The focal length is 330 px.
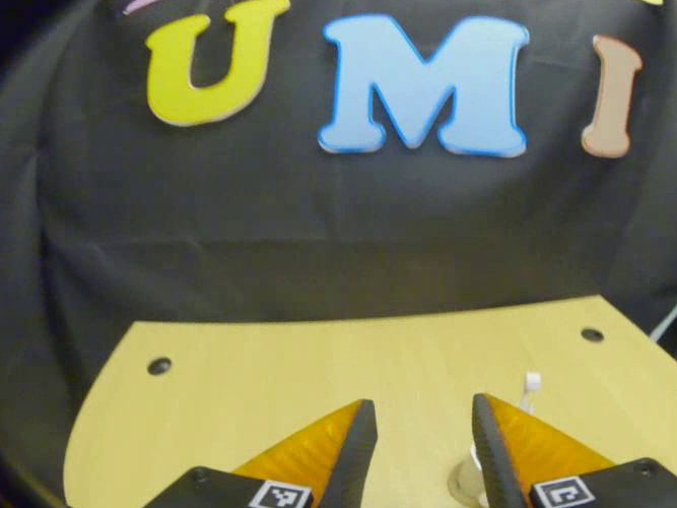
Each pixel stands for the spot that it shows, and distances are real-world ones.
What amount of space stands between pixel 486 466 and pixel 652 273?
2.870 feet

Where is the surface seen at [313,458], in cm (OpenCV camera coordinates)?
(-1.4, 7.8, 9.1)

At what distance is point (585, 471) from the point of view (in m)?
0.054

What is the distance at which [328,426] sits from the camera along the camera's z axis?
11.6 centimetres

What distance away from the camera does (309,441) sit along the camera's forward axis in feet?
0.340

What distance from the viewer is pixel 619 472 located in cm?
4.2

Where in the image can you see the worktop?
(260,384)

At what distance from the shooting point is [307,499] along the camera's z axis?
0.205 ft

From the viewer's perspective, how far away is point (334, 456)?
0.092 m

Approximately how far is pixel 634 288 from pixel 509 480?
861 millimetres

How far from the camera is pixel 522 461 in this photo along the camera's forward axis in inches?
2.77

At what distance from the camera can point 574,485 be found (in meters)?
0.045

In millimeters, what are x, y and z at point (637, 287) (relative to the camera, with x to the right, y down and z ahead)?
(752, 92, 563)
